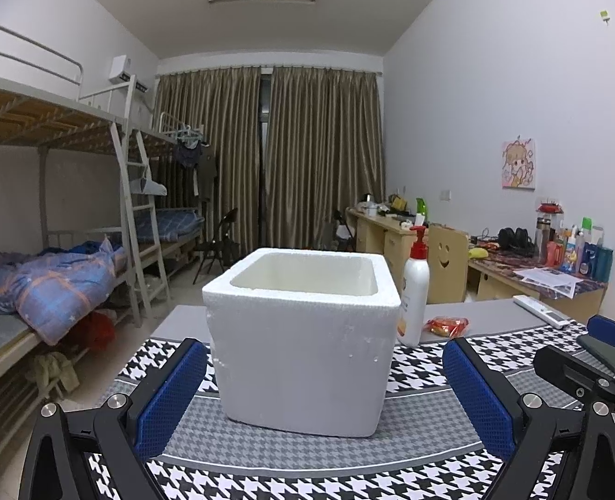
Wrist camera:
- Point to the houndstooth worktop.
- <322, 490>
